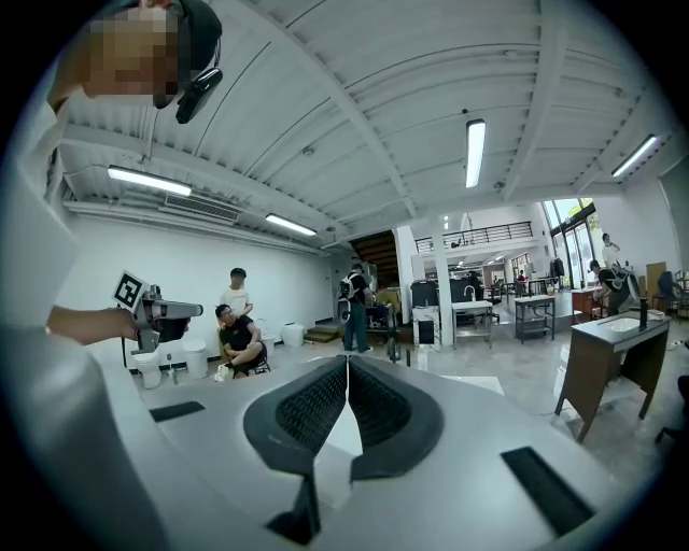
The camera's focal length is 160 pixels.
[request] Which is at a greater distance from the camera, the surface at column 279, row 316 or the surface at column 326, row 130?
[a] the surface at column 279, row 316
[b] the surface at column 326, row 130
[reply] a
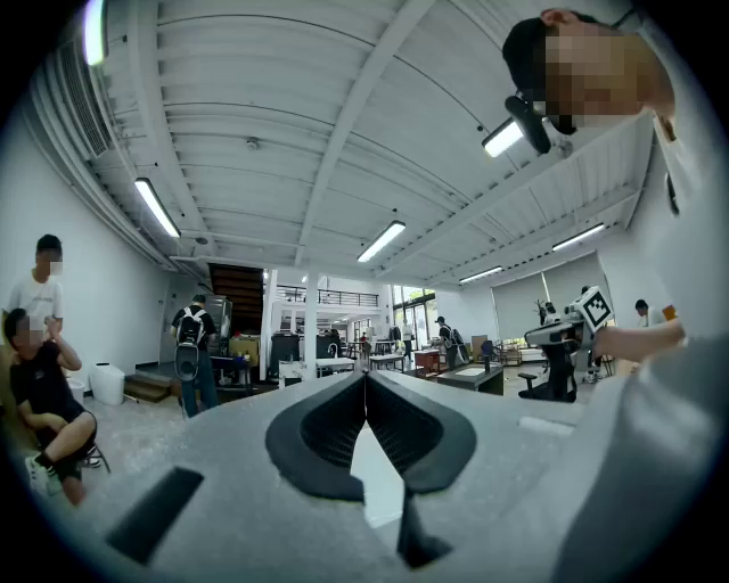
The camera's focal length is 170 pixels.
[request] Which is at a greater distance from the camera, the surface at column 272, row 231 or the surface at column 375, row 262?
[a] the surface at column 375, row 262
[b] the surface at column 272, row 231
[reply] a
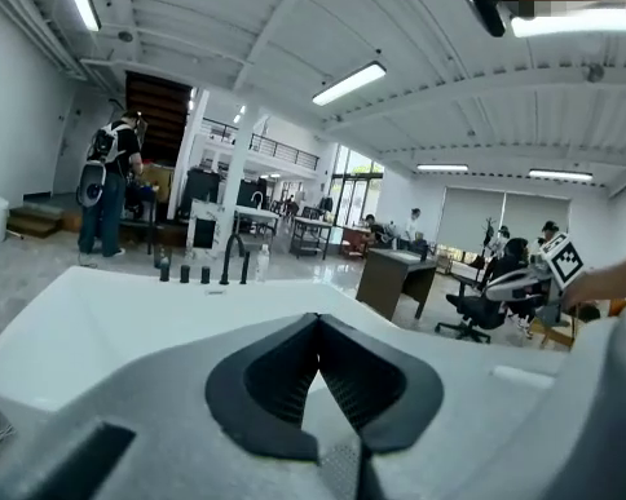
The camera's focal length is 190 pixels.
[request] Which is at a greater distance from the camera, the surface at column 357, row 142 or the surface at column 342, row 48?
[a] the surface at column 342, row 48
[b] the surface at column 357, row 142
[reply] b
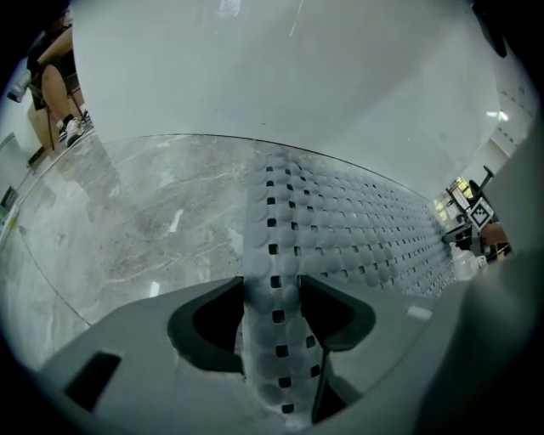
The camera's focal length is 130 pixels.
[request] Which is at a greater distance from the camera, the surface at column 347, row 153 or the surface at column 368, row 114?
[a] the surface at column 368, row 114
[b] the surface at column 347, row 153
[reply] b
